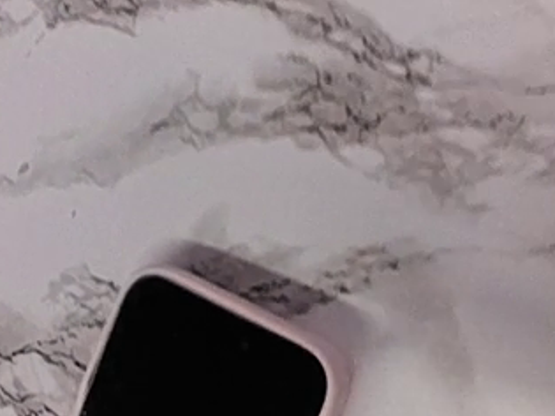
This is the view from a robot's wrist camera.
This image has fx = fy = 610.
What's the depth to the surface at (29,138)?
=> 22.3 centimeters
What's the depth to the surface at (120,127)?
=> 20.7 centimeters
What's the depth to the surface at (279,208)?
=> 18.0 centimeters
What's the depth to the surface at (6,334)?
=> 20.8 centimeters
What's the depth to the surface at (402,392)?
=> 15.7 centimeters
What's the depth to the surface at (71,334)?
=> 19.8 centimeters
